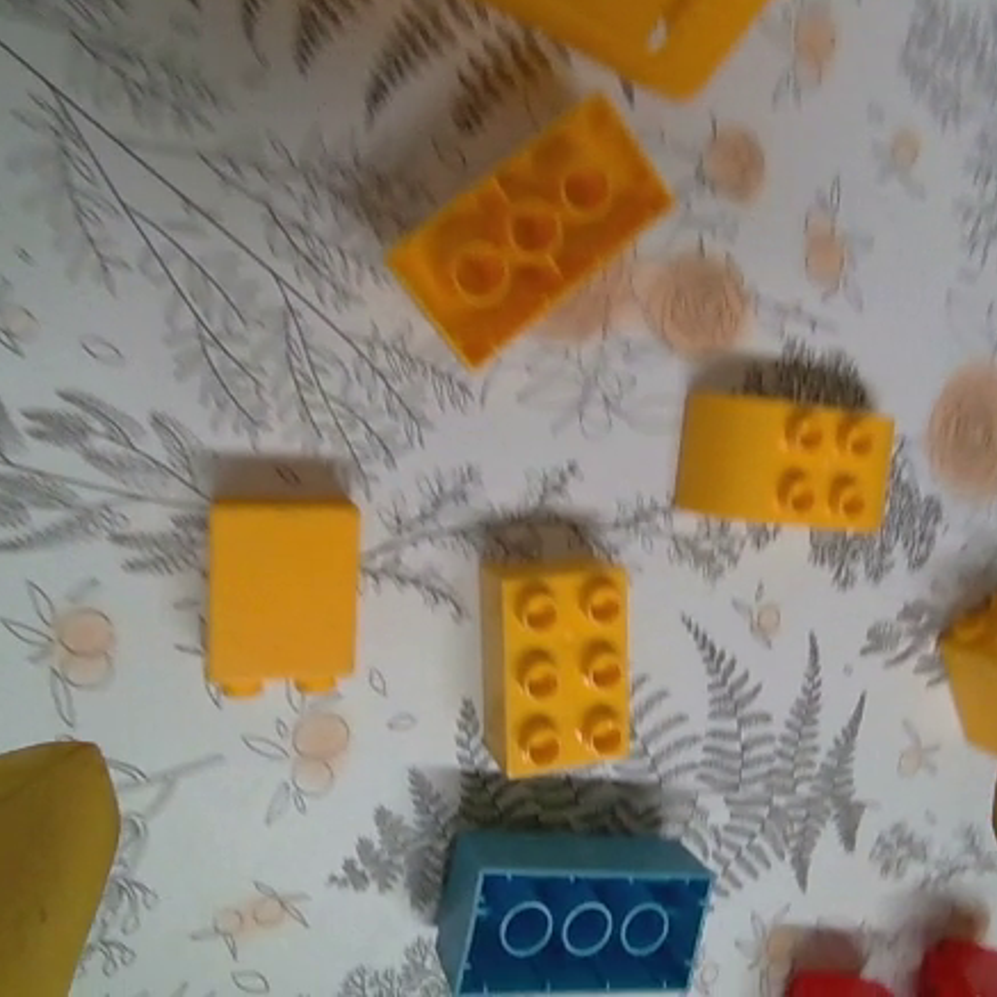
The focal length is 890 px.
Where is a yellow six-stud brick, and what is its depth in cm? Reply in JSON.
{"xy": [553, 667], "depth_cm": 20.7}
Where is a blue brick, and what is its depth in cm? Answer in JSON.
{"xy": [576, 920], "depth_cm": 22.1}
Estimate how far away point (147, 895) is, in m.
0.201
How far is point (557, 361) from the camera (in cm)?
22.5
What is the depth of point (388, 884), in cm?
22.0
